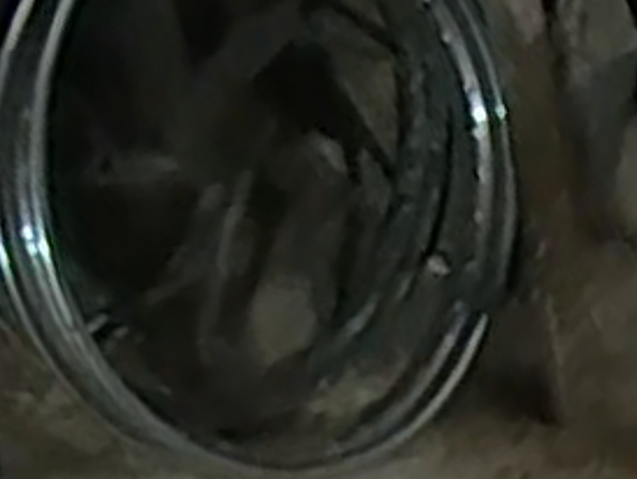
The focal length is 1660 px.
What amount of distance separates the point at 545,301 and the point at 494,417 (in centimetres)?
10.4

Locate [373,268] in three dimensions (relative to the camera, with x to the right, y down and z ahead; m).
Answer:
(0.046, 0.024, 1.390)

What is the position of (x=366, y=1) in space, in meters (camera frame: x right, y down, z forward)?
(0.037, -0.183, 1.290)

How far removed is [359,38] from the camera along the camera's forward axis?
51.54 inches

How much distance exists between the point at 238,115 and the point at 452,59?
0.17m

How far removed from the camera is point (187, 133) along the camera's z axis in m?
1.23

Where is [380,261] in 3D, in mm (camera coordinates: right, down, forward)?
(52, 19, 1385)

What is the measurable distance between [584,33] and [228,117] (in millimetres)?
280

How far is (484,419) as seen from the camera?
125.8cm

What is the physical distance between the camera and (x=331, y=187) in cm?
136.8

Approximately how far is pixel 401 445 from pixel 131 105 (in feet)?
1.04

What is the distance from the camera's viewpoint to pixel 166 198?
1.23 m

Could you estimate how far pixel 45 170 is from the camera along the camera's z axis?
1.12 meters

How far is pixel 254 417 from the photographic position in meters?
1.22

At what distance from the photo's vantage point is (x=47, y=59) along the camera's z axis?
1117 millimetres

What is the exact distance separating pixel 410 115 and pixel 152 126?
217 millimetres

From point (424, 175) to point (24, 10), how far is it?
388 mm

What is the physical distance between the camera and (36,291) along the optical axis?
1.13 m
